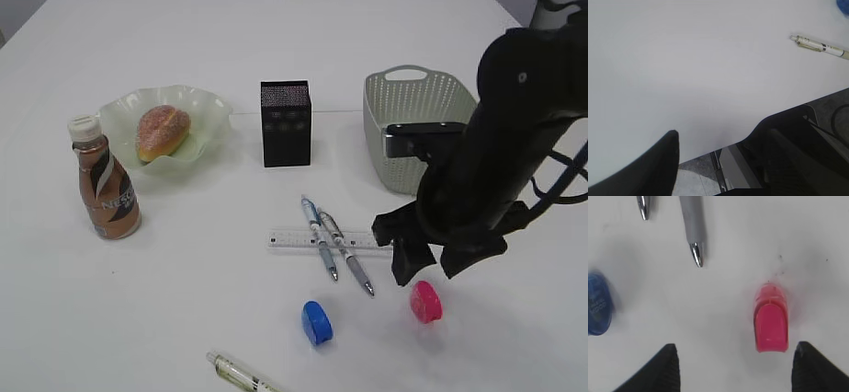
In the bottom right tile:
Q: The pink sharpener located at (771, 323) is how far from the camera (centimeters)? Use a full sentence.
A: Relative to the camera, the pink sharpener located at (771, 323) sits at a depth of 15 centimeters.
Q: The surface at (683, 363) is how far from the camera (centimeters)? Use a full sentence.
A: Relative to the camera, the surface at (683, 363) sits at a depth of 21 centimeters.
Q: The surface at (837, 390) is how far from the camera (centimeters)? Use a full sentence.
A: Relative to the camera, the surface at (837, 390) sits at a depth of 8 centimeters.
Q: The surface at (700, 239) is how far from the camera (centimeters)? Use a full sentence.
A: Relative to the camera, the surface at (700, 239) sits at a depth of 18 centimeters.
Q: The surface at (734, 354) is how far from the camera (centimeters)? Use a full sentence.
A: Relative to the camera, the surface at (734, 354) sits at a depth of 20 centimeters.
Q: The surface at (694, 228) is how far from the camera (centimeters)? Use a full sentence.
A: Relative to the camera, the surface at (694, 228) sits at a depth of 17 centimeters.
